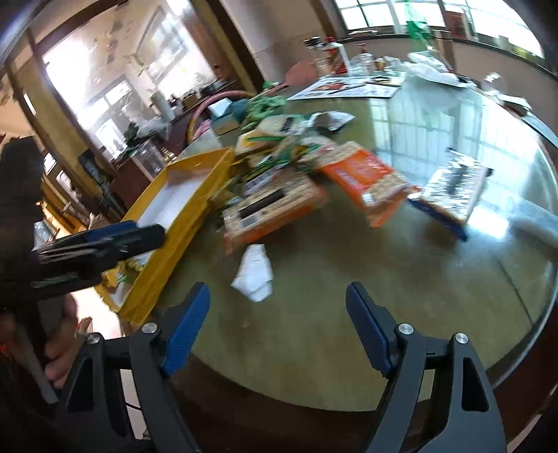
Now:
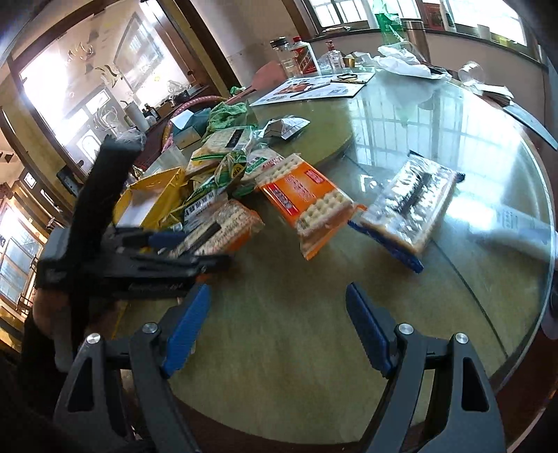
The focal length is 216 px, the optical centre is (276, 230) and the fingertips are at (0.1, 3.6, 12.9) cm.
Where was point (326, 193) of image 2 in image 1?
[386, 174]
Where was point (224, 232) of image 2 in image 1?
[288, 200]
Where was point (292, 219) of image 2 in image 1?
[358, 194]
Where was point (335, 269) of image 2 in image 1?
[387, 245]
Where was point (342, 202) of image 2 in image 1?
[400, 183]
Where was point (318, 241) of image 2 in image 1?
[381, 213]
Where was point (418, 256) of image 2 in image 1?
[465, 229]
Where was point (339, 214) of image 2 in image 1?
[399, 192]
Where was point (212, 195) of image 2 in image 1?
[276, 170]
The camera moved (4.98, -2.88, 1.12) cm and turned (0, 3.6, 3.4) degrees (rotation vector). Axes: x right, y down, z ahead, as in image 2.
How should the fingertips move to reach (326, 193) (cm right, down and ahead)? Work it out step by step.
In image 1: (386, 174)
Lens distortion: too large to triangulate
Depth by eye ≈ 18.7 cm
Right of the camera ≈ 4.5 cm
Down from the camera ≈ -3.3 cm
From the fingertips = (right, down, depth) - fingertips = (4.5, -3.3, 18.7) - (0.1, 3.6, 12.9) = (4.4, -6.9, 5.8) cm
Between the fingers? no
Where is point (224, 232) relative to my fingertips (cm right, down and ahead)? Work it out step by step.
In image 1: (288, 200)
Lens distortion: small
Without the rotation = (288, 200) rotated by (0, -3.6, -3.4) degrees = (273, 200)
Shift in x = 273 - 224 = 49 px
Pixels from centre = 273 - 276 = -3 px
Depth = (focal length * move right - pixels from centre * move ahead) / shift = (216 * 4.98 - (-3) * 1.12) / 49 = (1075.68 - (-3.36)) / 49 = 1079.04 / 49 = 22.0 cm
Right of the camera = (x - centre x) * depth / focal length = (224 - 276) * 22.0 / 216 = -5.3 cm
Down from the camera = (y - centre y) * depth / focal length = (232 - 230) * 22.0 / 216 = 0.2 cm
From the fingertips = (right, down, depth) - fingertips = (-5.3, 0.2, 22.0) - (0.1, 3.6, 12.9) = (-5.4, -3.4, 9.1) cm
Between the fingers? no
